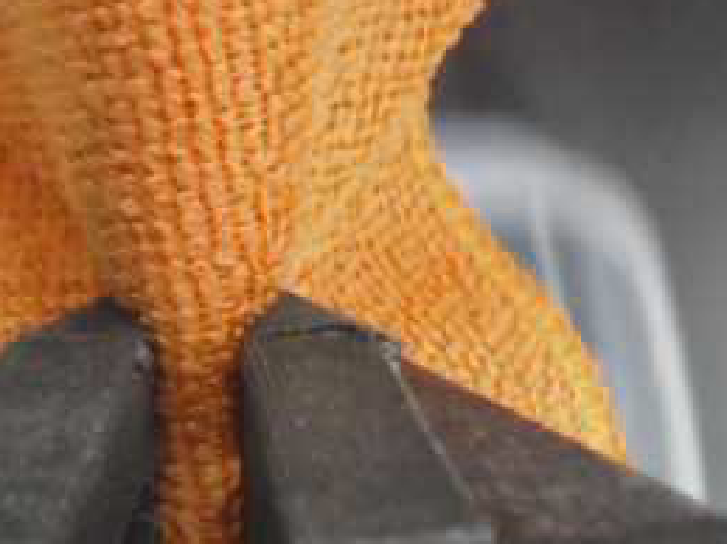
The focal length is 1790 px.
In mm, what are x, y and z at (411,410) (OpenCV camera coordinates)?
(3, 9, 117)

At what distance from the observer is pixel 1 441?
4.33 inches

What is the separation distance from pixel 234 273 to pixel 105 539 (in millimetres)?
44

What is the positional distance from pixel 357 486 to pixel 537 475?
0.01 m

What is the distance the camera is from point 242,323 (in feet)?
0.46

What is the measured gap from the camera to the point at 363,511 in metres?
0.10

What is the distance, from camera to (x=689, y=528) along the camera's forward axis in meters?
0.10

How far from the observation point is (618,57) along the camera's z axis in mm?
388

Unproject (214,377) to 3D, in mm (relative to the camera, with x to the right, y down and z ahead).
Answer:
(-12, 8, 140)

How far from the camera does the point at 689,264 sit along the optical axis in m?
0.40

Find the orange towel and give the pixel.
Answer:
[158,1]

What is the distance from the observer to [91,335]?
0.14 metres

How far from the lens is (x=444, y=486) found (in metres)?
0.10
